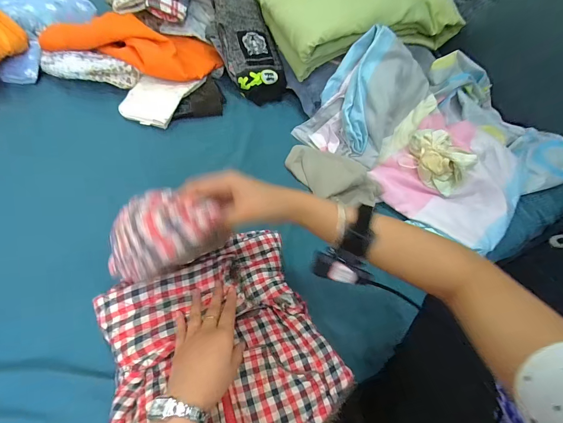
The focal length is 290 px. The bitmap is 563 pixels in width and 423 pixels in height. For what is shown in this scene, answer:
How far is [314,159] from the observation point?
0.635 meters

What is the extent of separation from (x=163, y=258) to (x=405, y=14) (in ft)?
2.369

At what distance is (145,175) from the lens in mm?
644

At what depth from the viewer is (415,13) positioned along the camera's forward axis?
660 millimetres

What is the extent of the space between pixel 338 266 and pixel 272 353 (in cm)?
16.2

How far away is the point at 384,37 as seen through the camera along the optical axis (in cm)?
63.0

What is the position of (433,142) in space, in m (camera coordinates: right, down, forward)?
(0.302, -0.138, 0.578)

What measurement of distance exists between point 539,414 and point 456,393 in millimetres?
314

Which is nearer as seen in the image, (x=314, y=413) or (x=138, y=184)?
(x=314, y=413)

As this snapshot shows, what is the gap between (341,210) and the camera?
33.5 cm

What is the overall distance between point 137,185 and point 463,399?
710mm

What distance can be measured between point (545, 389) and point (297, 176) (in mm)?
502

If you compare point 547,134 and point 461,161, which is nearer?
point 461,161

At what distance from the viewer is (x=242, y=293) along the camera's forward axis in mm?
417

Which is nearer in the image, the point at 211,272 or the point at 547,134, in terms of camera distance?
the point at 211,272

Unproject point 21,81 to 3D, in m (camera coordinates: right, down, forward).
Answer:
(-0.668, -0.333, 0.745)

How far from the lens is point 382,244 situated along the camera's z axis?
1.143 feet

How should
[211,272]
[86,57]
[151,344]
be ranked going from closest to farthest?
[151,344], [211,272], [86,57]

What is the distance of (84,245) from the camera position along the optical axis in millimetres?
555

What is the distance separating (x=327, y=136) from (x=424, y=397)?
21.60 inches

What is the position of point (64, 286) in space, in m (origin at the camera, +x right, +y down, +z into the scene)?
(-0.383, 0.131, 0.512)

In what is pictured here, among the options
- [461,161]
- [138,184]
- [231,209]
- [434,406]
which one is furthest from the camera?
[138,184]

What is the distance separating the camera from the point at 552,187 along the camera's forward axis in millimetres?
604
